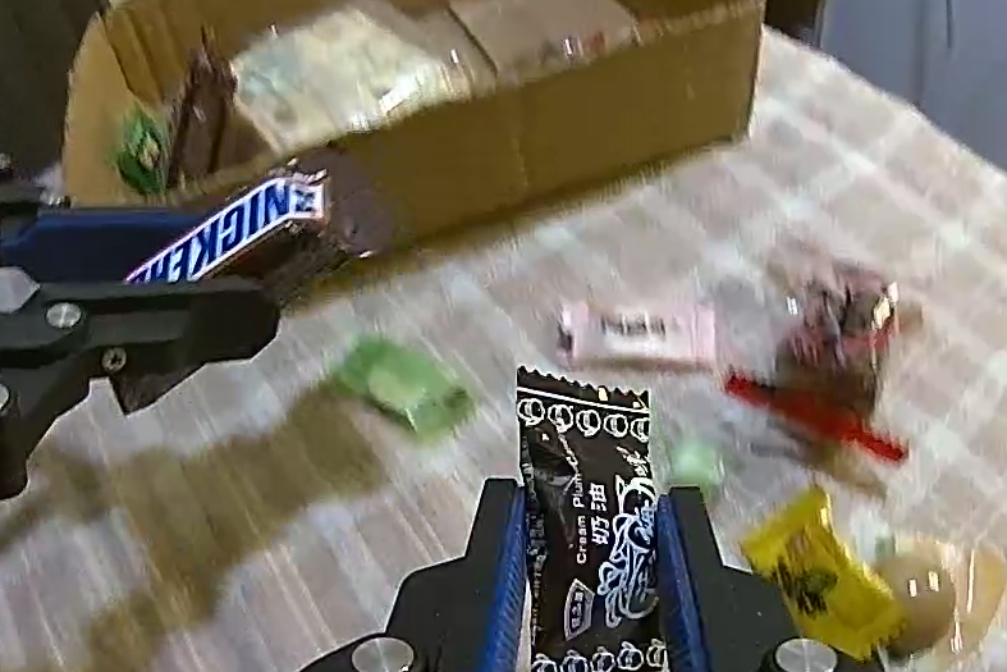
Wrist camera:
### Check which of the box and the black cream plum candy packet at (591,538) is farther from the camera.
the box

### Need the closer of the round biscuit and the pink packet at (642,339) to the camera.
the round biscuit

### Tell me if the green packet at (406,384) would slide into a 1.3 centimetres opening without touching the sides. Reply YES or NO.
NO

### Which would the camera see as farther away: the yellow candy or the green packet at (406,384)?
the green packet

